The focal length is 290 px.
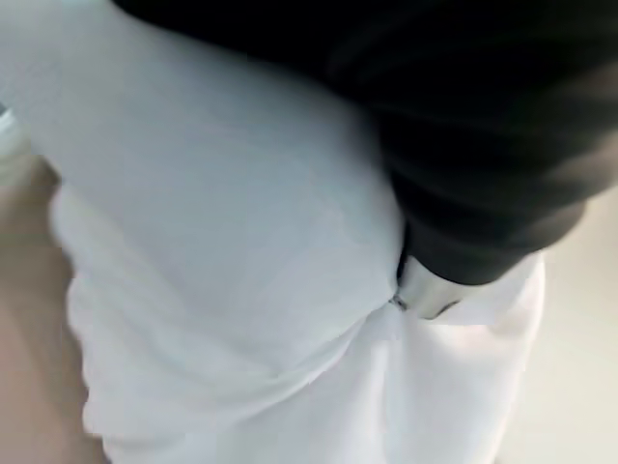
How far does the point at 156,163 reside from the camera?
89mm

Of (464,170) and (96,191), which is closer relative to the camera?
(464,170)

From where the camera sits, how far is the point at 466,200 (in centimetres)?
8.1

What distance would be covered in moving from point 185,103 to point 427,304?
0.336 ft

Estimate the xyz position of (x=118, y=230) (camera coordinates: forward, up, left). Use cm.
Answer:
(10.7, 0.4, 7.3)

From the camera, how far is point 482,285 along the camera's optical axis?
10.4 centimetres

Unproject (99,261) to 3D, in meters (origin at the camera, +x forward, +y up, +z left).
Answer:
(0.120, -0.008, 0.089)

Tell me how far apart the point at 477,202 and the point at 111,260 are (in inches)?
5.25

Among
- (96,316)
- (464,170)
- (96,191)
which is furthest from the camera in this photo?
(96,316)

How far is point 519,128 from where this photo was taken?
0.062 meters

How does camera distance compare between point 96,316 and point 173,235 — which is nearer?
point 173,235

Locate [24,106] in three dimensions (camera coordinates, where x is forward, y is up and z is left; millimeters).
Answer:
(89, 41, 90)

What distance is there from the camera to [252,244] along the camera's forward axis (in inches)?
3.75

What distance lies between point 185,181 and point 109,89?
0.031m

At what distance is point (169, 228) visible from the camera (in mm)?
98

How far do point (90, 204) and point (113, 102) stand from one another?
0.041m

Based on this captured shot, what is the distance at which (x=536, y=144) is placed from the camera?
0.065 m

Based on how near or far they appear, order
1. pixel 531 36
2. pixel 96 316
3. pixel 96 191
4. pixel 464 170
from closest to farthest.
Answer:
pixel 531 36
pixel 464 170
pixel 96 191
pixel 96 316

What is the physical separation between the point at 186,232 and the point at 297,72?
5.9cm

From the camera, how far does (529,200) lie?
3.06 inches

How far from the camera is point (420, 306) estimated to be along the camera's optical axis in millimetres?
109

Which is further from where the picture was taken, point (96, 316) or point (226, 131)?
point (96, 316)

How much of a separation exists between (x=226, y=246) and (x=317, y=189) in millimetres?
35
